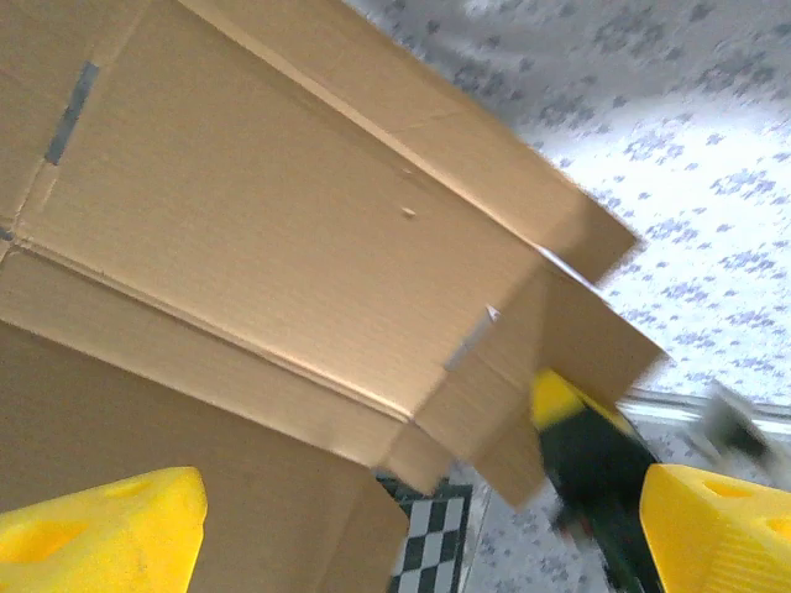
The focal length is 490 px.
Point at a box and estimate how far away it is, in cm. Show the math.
Pixel: (265, 221)
Opposite edges: (135, 398), (426, 69)
Size in the image = √((426 - 135)² + (398 - 69)²) = 439 px
Actual size ≈ 27.8 cm
Distance from the camera = focal length × actual size / size in the image = 490 × 27.8 / 439 = 31.0 cm
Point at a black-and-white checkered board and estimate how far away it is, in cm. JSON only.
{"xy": [427, 567], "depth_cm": 61.5}
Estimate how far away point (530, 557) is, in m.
0.807
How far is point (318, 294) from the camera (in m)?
0.321
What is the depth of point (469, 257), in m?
0.321
